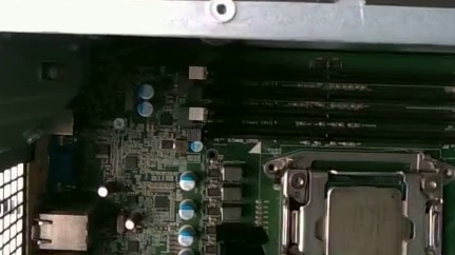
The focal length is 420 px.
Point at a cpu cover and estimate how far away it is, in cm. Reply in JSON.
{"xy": [366, 174], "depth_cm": 21.9}
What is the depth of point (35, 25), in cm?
7.5
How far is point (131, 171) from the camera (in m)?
0.22
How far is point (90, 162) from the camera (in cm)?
22.2
